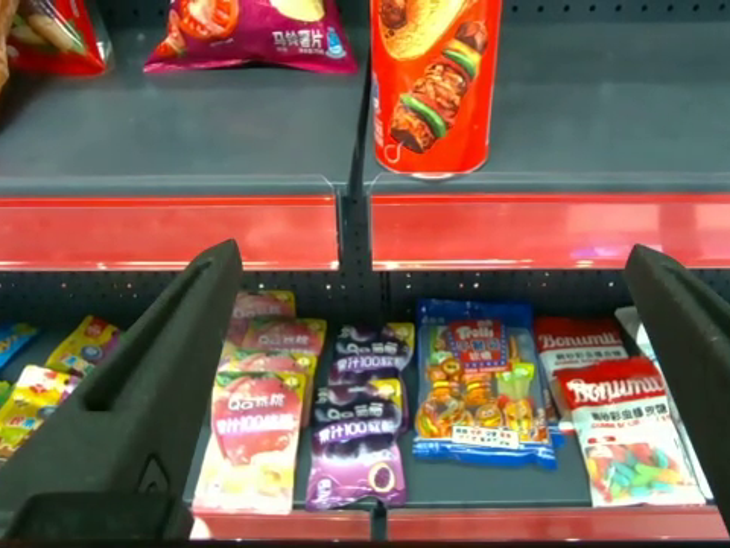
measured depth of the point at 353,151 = 0.293m
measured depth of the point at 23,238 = 0.280m
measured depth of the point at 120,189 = 0.270m
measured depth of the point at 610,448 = 0.544m
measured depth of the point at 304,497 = 0.550m
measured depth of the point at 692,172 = 0.247m
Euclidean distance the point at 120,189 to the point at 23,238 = 0.062m
